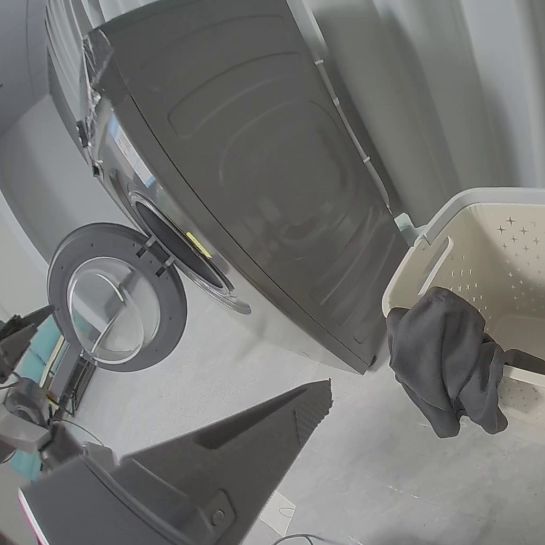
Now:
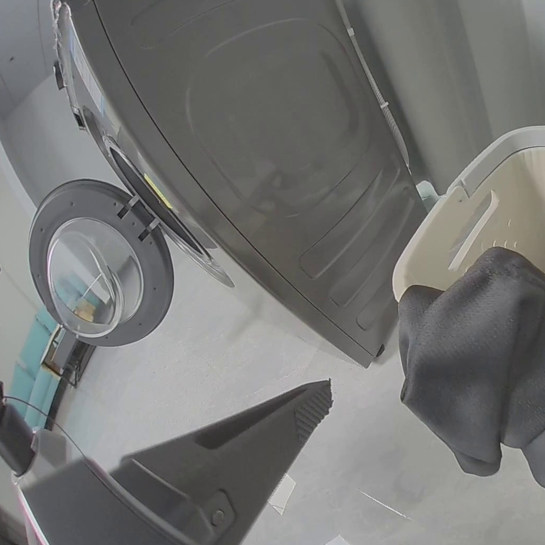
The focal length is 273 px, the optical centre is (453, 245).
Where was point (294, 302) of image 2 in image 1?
[306, 323]
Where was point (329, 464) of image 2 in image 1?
[336, 457]
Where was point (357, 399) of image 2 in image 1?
[356, 401]
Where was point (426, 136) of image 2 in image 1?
[403, 176]
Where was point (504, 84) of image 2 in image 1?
[465, 133]
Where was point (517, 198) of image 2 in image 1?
[469, 239]
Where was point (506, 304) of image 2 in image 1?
[440, 316]
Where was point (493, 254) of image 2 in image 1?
[433, 291]
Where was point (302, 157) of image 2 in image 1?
[307, 212]
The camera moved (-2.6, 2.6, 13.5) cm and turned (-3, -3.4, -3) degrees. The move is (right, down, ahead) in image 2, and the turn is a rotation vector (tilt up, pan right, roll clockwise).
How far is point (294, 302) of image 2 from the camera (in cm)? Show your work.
In image 1: (306, 323)
Lens distortion: too large to triangulate
Estimated depth ~ 36.8 cm
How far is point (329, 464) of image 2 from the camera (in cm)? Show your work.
In image 1: (336, 457)
Lens distortion: too large to triangulate
Estimated depth ~ 41.1 cm
